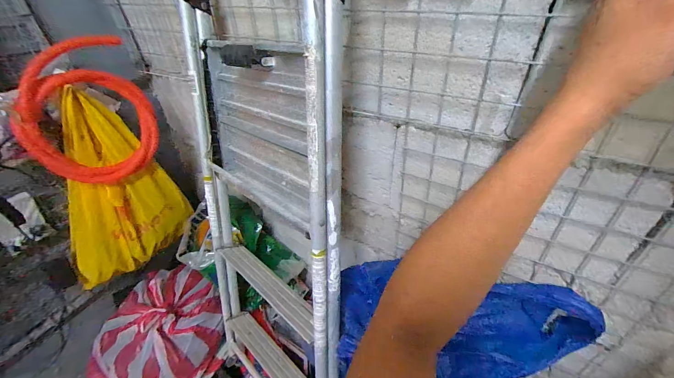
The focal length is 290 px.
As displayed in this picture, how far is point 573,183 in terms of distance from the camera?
0.445 metres

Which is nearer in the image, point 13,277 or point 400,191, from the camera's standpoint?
point 400,191

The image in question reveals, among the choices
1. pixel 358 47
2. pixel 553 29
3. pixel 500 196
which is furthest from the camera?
pixel 358 47

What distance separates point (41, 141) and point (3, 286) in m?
0.382

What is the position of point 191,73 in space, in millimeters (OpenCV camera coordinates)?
(-277, -220, 561)

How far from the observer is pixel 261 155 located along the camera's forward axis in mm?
553

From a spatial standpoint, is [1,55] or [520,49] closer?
[520,49]

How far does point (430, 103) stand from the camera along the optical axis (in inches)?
19.38

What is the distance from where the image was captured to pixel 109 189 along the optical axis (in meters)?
0.729

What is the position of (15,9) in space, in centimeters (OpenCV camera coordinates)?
(-68.8, -38.5, 63.1)

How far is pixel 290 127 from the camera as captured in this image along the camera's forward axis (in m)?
0.467

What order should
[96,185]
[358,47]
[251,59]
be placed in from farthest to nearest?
[96,185] > [358,47] > [251,59]

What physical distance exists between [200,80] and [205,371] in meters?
0.808

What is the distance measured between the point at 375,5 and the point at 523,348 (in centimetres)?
64.8

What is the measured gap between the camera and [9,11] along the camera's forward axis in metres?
0.622

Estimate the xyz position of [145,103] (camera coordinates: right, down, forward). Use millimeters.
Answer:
(-501, -224, 771)

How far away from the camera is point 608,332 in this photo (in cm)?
54.2

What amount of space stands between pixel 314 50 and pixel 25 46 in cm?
74.4

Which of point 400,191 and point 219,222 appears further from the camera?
point 219,222

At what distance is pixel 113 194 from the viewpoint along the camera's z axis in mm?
744

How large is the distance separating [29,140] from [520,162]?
81.8cm

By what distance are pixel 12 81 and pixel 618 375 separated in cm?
134.7

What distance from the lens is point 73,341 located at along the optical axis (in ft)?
2.704
